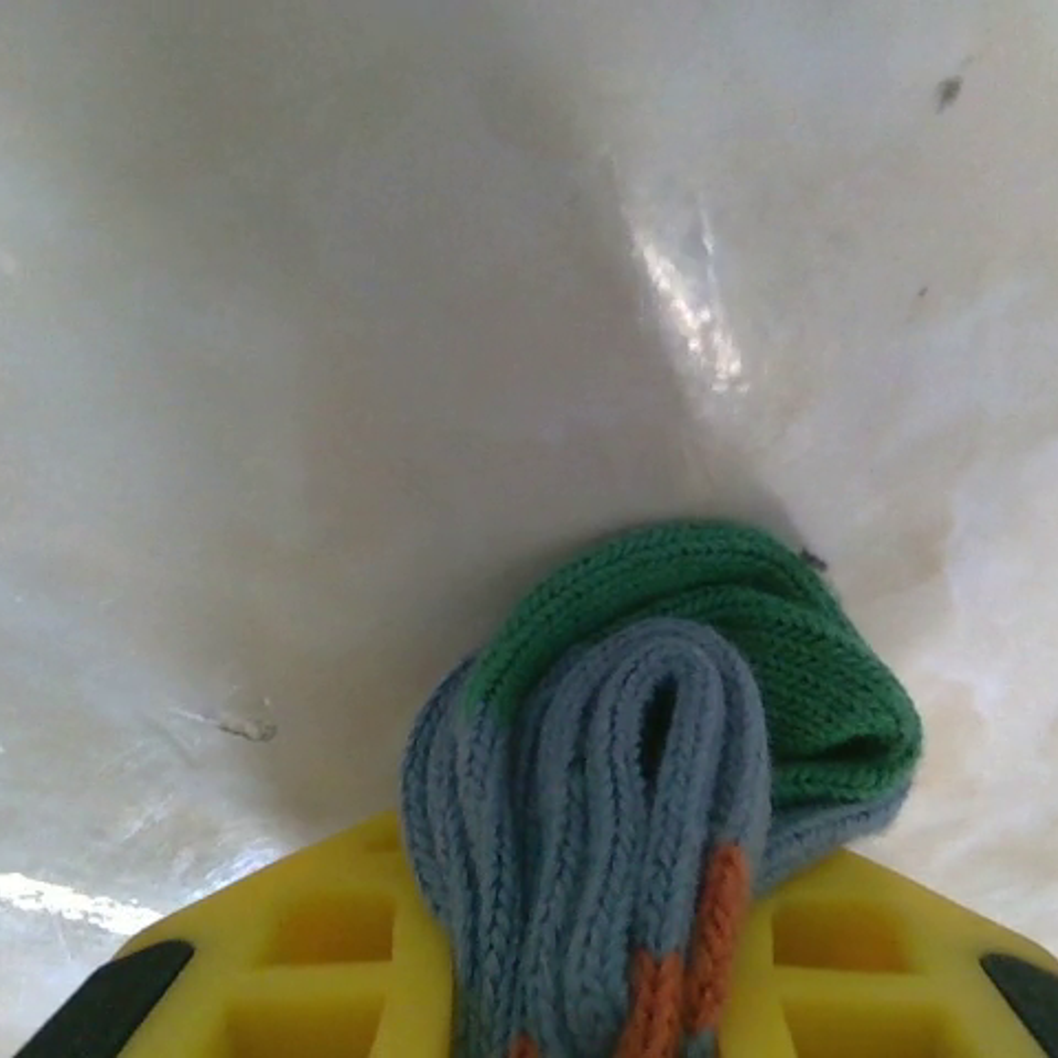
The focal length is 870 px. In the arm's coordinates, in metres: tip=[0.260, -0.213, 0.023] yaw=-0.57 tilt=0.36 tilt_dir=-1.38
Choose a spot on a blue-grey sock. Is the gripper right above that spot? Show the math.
Blue-grey sock: at (644, 728)
Going straight down, the gripper lands at: (556, 753)
Gap right in the picture ≈ 0.003 m
Gap up in the picture ≈ 0.030 m
Picture right, in the arm's axes = (cos(yaw), sin(yaw)) = (cos(-0.57), sin(-0.57)) = (0.842, -0.540)
Picture up, in the arm's axes = (-sin(yaw), cos(yaw)) = (0.540, 0.842)
Move = gap right × picture right + gap up × picture up = 0.003 × (0.842, -0.540) + 0.030 × (0.540, 0.842) = (0.019, 0.024) m
New position = tip + move = (0.260, -0.213) + (0.019, 0.024) = (0.279, -0.189) m
Distance to move = √(0.019² + 0.024²) = 0.031 m
Lined up (within 0.02 m)? 0.031 ≥ 0.02, so no
